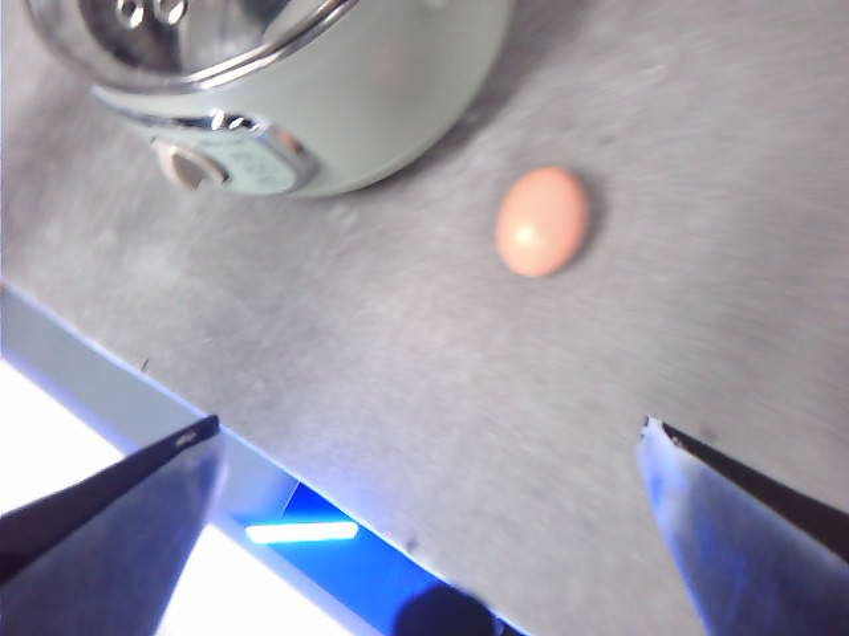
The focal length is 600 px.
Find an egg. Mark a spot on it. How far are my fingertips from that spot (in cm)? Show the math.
Where the fingertips would meet: pixel (434, 431), depth: about 13.4 cm
Egg: pixel (544, 217), depth: about 30.1 cm
Forward = object depth - fingertip depth = 30.1 - 13.4 = 16.7 cm
Right of the fingertips: about 5.5 cm
Down from the fingertips: about -7.5 cm
Straight-line distance = sqrt(forward^2 + right^2 + down^2) = sqrt(16.7^2 + 5.5^2 + (-7.5)^2) = 19.1 cm
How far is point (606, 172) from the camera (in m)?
0.334
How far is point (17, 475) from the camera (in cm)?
43.0
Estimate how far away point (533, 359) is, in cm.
32.5
